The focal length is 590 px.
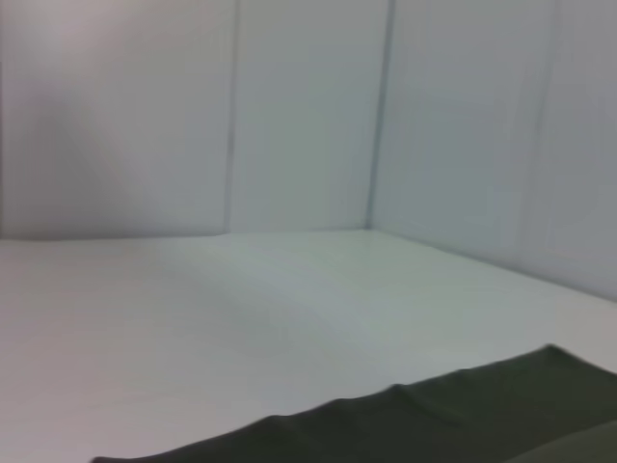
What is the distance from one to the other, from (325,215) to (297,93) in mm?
276

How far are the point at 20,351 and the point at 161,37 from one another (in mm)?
640

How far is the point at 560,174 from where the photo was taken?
102.4 cm

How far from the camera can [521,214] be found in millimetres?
1089

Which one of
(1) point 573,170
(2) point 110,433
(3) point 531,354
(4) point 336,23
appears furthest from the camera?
(4) point 336,23

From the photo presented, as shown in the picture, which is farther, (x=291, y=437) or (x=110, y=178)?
(x=110, y=178)

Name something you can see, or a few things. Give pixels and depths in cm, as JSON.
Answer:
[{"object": "table", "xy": [260, 309], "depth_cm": 73.2}]

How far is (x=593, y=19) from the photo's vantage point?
96.6 centimetres

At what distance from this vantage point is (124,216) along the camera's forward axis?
3.389 feet

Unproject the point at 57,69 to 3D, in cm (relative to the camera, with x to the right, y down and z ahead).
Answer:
(-38.1, -25.9, 92.7)

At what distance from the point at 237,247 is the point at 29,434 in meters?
0.66

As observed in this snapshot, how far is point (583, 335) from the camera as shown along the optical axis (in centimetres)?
75.6

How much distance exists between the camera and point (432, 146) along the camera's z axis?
1.25m

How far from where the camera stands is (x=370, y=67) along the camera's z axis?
129.8 centimetres

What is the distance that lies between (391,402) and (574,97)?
726mm

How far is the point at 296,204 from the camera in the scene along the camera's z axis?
124.5 cm

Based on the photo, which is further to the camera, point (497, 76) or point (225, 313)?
point (497, 76)

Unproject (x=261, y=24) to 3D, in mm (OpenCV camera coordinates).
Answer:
(-75, -397, 1111)
